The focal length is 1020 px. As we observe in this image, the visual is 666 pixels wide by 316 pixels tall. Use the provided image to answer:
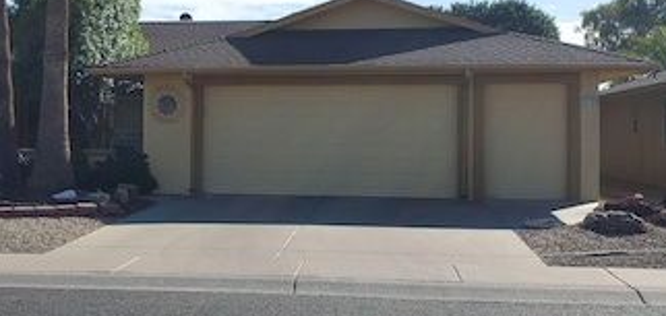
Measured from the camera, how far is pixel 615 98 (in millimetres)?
27772

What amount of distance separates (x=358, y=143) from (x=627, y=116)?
37.8 feet

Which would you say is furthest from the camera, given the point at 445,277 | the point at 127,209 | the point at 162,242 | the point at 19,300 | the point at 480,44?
the point at 480,44

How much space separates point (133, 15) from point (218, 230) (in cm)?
1290

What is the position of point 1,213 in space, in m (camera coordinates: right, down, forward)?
(-4.90, 0.84, 14.70)

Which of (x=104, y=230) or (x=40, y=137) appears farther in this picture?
(x=40, y=137)

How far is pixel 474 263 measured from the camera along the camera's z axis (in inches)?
467

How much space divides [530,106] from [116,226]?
8.09 metres

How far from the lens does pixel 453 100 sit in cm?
1884

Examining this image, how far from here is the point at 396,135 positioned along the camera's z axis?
18.9 meters

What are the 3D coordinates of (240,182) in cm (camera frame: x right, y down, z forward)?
(-174, 47, 1917)

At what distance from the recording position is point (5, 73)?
1764 centimetres

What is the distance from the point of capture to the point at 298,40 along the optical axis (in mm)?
20559

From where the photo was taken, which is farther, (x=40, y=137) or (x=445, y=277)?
(x=40, y=137)

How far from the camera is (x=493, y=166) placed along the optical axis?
61.8ft

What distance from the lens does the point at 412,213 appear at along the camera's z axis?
16.7 meters

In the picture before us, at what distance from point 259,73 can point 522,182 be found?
16.9ft

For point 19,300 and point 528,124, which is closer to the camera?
point 19,300

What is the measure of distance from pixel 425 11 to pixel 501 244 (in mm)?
8415

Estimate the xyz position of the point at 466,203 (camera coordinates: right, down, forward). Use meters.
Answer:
(2.31, 0.79, 18.20)

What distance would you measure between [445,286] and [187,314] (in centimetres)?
297

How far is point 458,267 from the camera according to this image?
11559 mm

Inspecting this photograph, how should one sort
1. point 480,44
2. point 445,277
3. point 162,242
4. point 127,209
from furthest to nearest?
point 480,44, point 127,209, point 162,242, point 445,277
